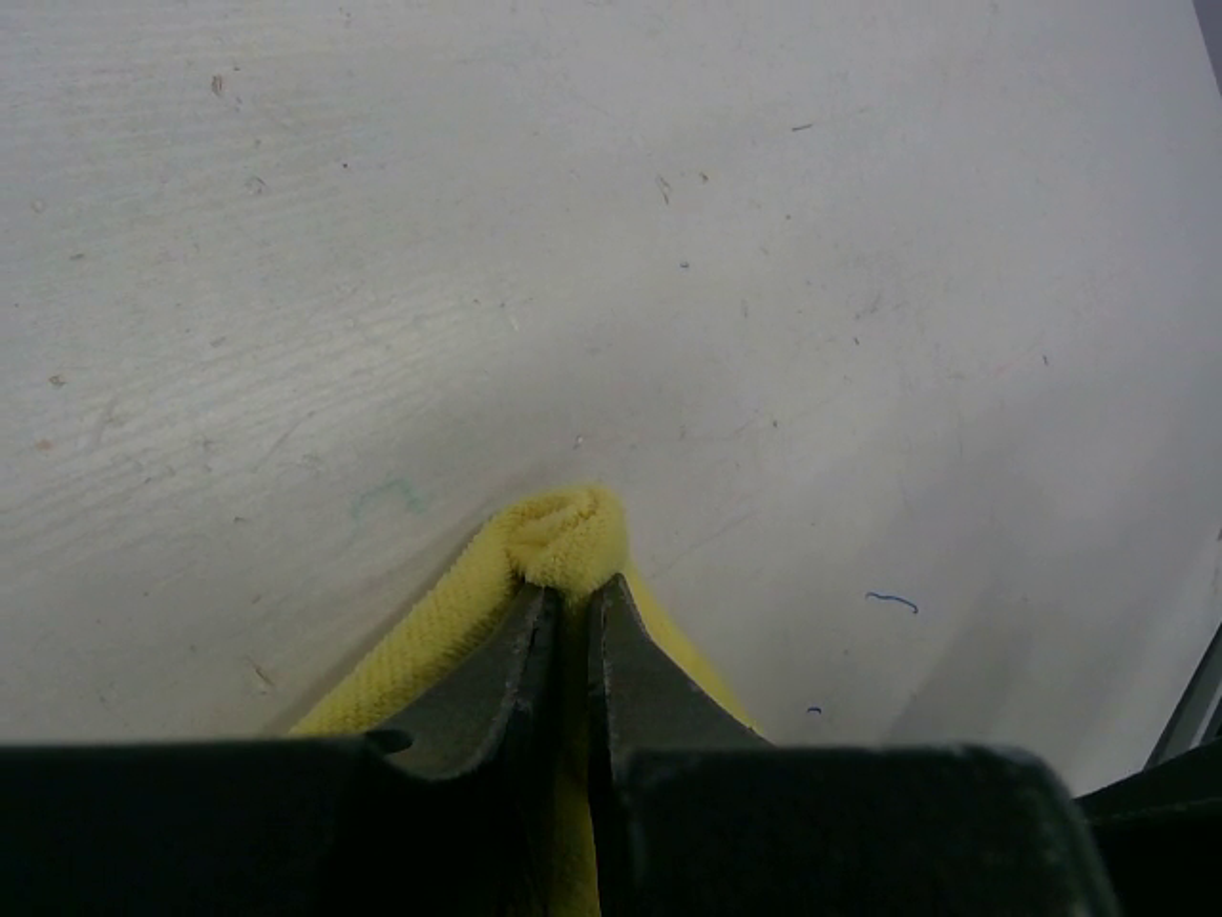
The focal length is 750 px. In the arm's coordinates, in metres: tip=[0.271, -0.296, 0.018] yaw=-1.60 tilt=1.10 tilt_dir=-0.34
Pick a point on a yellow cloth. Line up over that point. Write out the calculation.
Yellow cloth: pixel (562, 539)
Where the gripper would land: (554, 587)
Offset right in the image ≈ -0.006 m
Offset up in the image ≈ 0.009 m
Image right, in the arm's axes = (cos(yaw), sin(yaw)) = (cos(-1.60), sin(-1.60)) = (-0.029, -1.000)
Image up, in the arm's axes = (-sin(yaw), cos(yaw)) = (1.000, -0.029)
Move = offset right × image right + offset up × image up = -0.006 × (-0.029, -1.000) + 0.009 × (1.000, -0.029) = (0.009, 0.006) m
Goal = tip + move = (0.271, -0.296) + (0.009, 0.006) = (0.280, -0.290) m
Distance to move = √(0.009² + 0.006²) = 0.011 m
Lined up before moving (within 0.02 m)? 0.011 < 0.02, so yes
